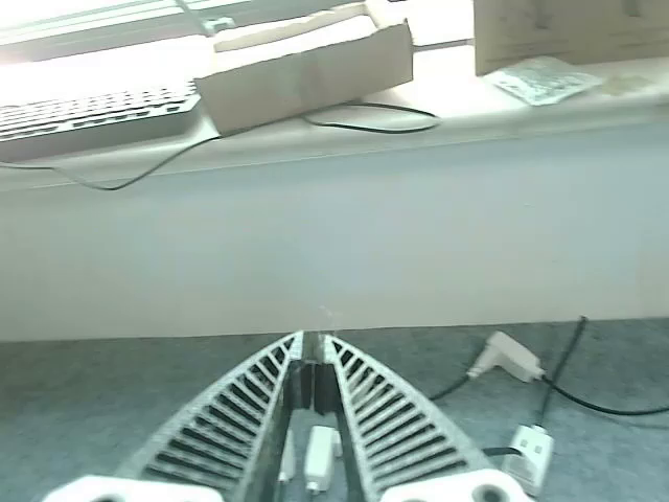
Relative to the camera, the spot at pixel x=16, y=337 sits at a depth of 62.6 centimeters.
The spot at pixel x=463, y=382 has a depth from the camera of 48.0 centimeters.
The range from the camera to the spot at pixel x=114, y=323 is 59.0 centimeters.
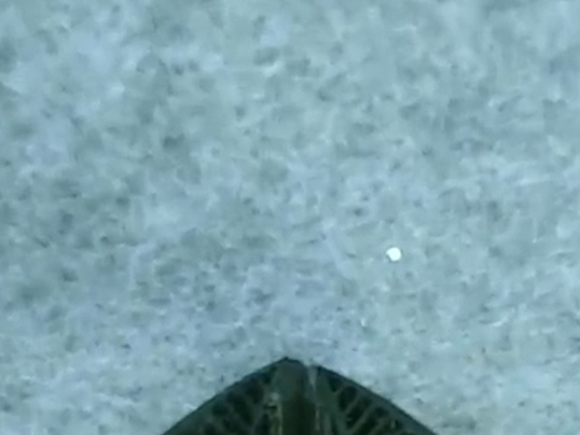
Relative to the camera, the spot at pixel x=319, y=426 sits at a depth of 11.2 centimeters.
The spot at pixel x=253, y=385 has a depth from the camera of 11.5 centimeters.
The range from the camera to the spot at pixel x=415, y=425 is 10.3 centimeters.
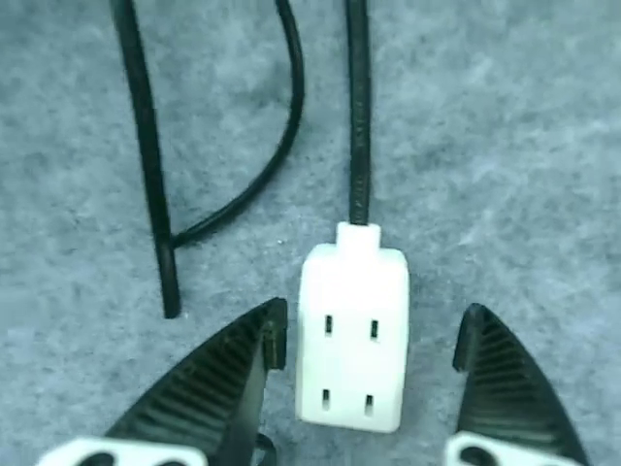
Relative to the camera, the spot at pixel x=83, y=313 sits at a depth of 15.3 centimeters.
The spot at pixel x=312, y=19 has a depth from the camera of 11.0 centimeters.
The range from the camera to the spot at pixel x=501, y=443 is 7.9 centimeters.
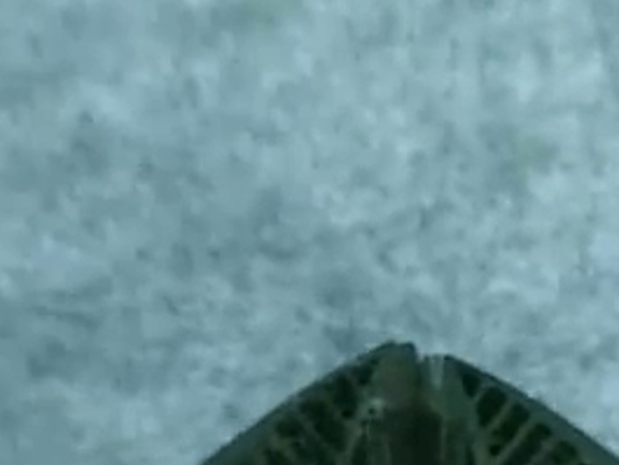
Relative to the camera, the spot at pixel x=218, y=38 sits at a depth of 13.6 centimeters.
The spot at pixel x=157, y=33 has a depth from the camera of 13.7 centimeters.
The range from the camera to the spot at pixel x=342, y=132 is 13.6 centimeters.
